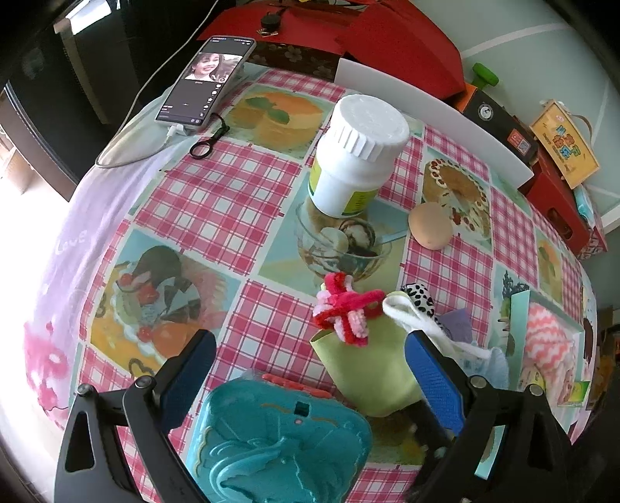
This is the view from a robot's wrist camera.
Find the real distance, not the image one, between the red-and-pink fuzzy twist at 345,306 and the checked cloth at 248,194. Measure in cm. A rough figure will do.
Around 13 cm.

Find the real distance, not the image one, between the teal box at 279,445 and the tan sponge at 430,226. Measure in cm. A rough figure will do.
Around 21 cm.

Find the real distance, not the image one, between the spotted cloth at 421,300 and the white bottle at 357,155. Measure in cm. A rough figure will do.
Around 10 cm.

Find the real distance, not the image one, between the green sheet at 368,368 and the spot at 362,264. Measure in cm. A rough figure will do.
Around 9 cm.

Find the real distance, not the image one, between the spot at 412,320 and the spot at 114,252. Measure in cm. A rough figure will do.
Around 24 cm.

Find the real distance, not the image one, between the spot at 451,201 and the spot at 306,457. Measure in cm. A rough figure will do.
Around 28 cm.

